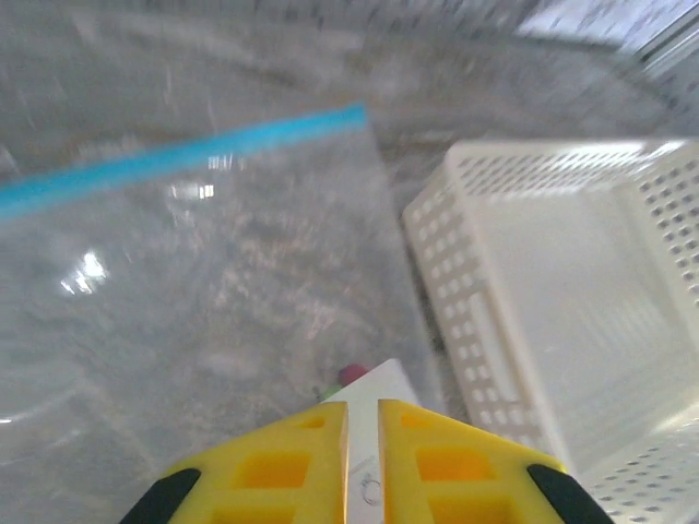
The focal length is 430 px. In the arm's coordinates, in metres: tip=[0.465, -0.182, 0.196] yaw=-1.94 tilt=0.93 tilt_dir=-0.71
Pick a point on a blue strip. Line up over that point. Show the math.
Blue strip: pixel (55, 188)
Spot straight below the gripper: (234, 439)
Gap right in the image ≈ -0.116 m
Gap up in the image ≈ 0.132 m
Image right, in the arm's axes = (cos(yaw), sin(yaw)) = (cos(-1.94), sin(-1.94)) = (-0.361, -0.933)
Image up, in the arm's axes = (-sin(yaw), cos(yaw)) = (0.933, -0.361)
Move = gap right × image right + gap up × image up = -0.116 × (-0.361, -0.933) + 0.132 × (0.933, -0.361) = (0.165, 0.061) m
Goal = tip + move = (0.465, -0.182) + (0.165, 0.061) = (0.630, -0.121) m
Distance to move = √(0.165² + 0.061²) = 0.176 m
Lined up before moving (within 0.02 m)? 0.176 ≥ 0.02, so no
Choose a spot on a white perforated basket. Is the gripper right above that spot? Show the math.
White perforated basket: pixel (557, 248)
Spot straight below the gripper: (234, 439)
Gap right in the image ≈ 0.280 m
Gap up in the image ≈ 0.167 m
Image right, in the arm's axes = (cos(yaw), sin(yaw)) = (cos(-1.94), sin(-1.94)) = (-0.361, -0.933)
Image up, in the arm's axes = (-sin(yaw), cos(yaw)) = (0.933, -0.361)
Move = gap right × image right + gap up × image up = 0.280 × (-0.361, -0.933) + 0.167 × (0.933, -0.361) = (0.055, -0.322) m
Goal = tip + move = (0.465, -0.182) + (0.055, -0.322) = (0.520, -0.504) m
Distance to move = √(0.055² + (-0.322)²) = 0.327 m
Lined up (within 0.02 m)? 0.327 ≥ 0.02, so no
